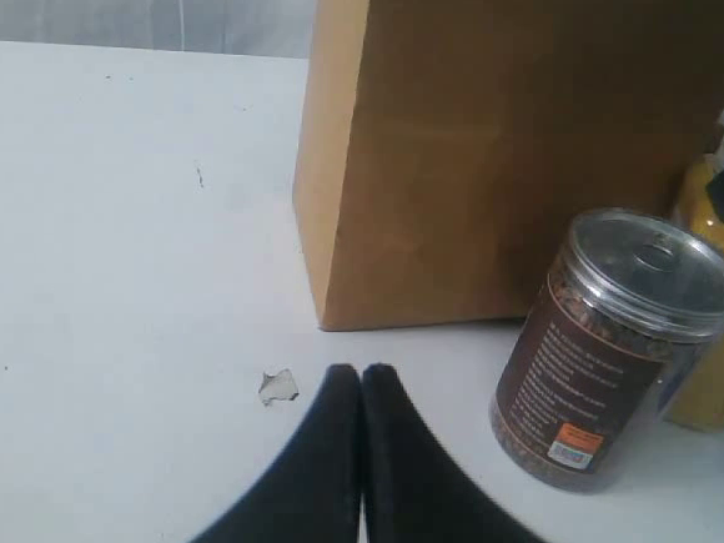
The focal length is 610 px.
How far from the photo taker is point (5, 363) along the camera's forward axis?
30.6cm

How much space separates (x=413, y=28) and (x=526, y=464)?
0.215 meters

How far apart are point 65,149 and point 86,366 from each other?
0.758ft

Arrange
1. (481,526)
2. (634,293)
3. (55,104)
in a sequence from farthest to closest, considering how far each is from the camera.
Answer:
(55,104)
(634,293)
(481,526)

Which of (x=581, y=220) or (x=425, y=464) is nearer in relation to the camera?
(x=425, y=464)

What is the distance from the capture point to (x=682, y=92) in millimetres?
291

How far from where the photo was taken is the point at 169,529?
0.258 meters

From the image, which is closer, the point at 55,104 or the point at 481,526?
the point at 481,526

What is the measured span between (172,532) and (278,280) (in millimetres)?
173

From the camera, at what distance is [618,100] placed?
28.7cm

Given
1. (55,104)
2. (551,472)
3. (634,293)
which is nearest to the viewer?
(634,293)

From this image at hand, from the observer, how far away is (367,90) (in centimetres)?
26.2

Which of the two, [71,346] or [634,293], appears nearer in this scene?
[634,293]

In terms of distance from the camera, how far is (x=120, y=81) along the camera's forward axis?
584mm

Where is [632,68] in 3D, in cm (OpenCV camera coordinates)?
(12.1, -9.1, 27.7)

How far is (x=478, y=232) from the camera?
32.8 centimetres

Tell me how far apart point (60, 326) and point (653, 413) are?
11.74 inches

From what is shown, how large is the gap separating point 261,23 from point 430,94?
0.525m

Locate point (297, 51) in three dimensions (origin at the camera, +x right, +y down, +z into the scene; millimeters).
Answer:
(-80, -273, 754)

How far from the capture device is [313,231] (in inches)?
15.15

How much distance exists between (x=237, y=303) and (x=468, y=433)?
152 millimetres

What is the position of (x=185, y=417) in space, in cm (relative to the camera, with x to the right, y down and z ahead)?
(-8.6, 7.1, 30.2)

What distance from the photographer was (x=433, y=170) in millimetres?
295
